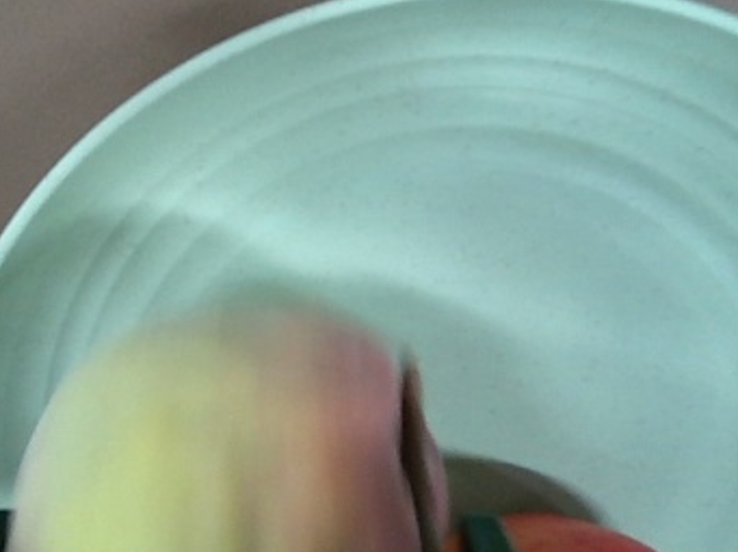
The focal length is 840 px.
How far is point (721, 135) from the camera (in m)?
0.169
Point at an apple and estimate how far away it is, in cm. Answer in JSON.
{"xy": [234, 492], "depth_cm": 11.1}
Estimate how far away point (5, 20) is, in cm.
17.3
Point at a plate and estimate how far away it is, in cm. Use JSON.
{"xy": [680, 278], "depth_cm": 18.4}
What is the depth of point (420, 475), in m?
0.126
